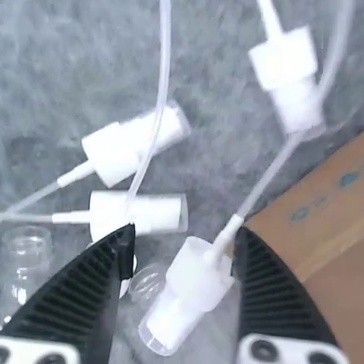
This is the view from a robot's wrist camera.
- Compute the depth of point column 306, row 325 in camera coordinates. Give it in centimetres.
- 8.6 centimetres.
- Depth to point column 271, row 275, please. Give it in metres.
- 0.105 metres.
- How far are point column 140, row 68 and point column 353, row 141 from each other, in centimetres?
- 10.4 centimetres.
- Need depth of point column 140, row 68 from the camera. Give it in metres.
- 0.143 metres.
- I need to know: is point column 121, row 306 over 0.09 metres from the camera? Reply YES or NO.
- YES.
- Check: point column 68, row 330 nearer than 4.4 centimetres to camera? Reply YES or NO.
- NO.
